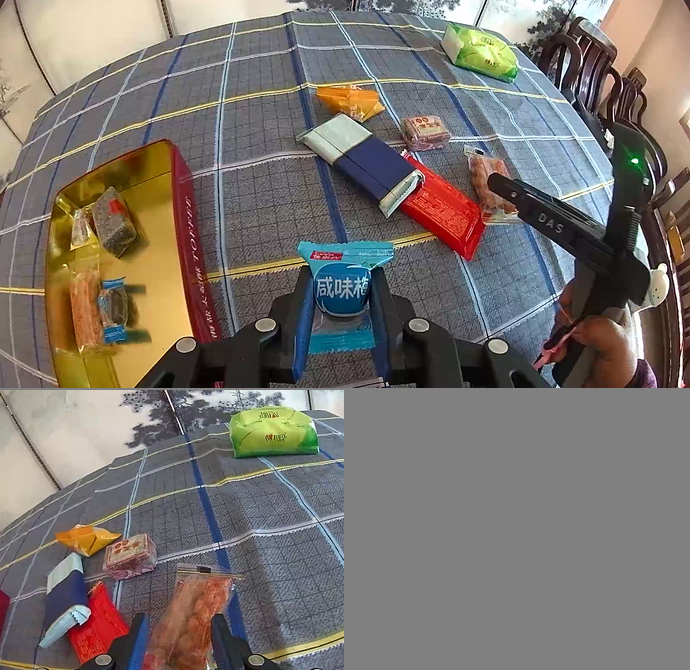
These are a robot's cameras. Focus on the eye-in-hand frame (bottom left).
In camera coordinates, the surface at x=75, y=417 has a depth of 560 millimetres.
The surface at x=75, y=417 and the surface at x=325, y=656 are 754 millimetres apart.
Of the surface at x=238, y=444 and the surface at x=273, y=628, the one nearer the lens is the surface at x=273, y=628.
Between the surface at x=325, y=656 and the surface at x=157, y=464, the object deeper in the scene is the surface at x=157, y=464.
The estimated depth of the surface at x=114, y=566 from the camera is 190 millimetres.
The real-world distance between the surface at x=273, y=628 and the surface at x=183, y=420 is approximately 612 millimetres.
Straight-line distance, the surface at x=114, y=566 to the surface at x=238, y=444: 235 millimetres.
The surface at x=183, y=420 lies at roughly 586 millimetres from the camera.
